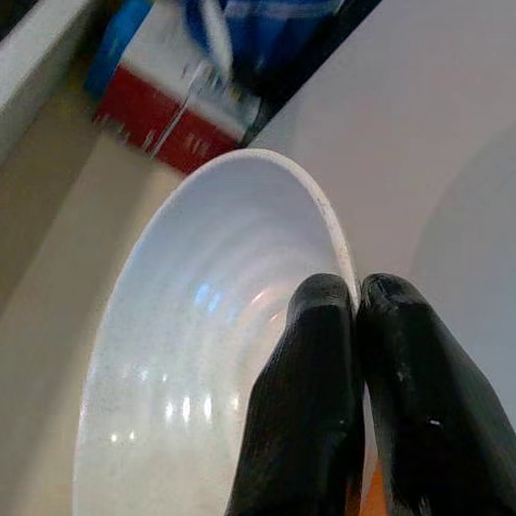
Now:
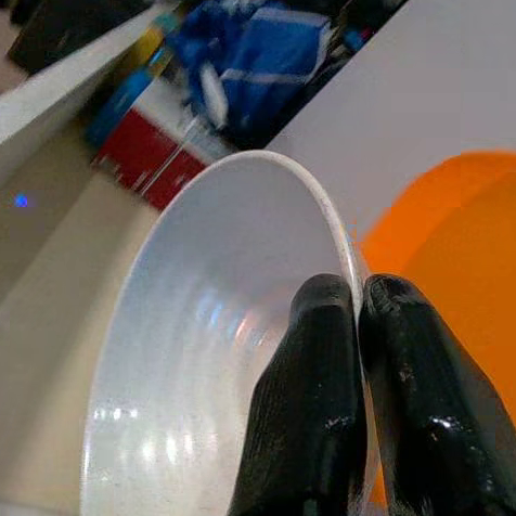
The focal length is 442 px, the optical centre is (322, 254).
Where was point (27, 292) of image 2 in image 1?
[22, 308]
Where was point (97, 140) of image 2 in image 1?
[96, 93]
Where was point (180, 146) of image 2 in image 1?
[183, 106]
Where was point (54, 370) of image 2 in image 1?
[52, 393]
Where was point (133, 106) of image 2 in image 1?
[123, 60]
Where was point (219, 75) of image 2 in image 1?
[222, 8]
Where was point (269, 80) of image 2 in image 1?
[284, 14]
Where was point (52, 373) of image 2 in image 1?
[49, 397]
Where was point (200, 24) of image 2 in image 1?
out of view
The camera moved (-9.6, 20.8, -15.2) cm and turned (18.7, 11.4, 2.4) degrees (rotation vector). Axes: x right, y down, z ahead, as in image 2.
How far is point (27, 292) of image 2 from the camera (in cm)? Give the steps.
In image 1: (22, 308)
Lens distortion: small
With the camera's turn undone = (22, 308) rotated by (-18.7, -11.4, -2.4) degrees = (-173, 515)
Shift in y = 515 − 292 = 223 px
Pixels from centre = 515 − 254 = 261 px
Depth = (focal length × move down − pixels from centre × move ahead) / shift = (442 × 20.8 − 261 × (-15.2)) / 223 = (9193.6 − (-3967.2)) / 223 = 13160.8 / 223 = 59.0 cm
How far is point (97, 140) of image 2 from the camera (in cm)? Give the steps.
In image 1: (96, 93)
Lens distortion: small
With the camera's turn undone = (96, 93) rotated by (-18.7, -11.4, -2.4) degrees = (-14, 246)
Shift in x = -14 − 97 = -111 px
Pixels from centre = -14 − 322 = -336 px
Depth = (focal length × move right − pixels from centre × move ahead) / shift = (442 × (-9.6) − (-336) × (-15.2)) / (-111) = (-4243.2 − 5107.2) / (-111) = -9350.4 / (-111) = 84.2 cm
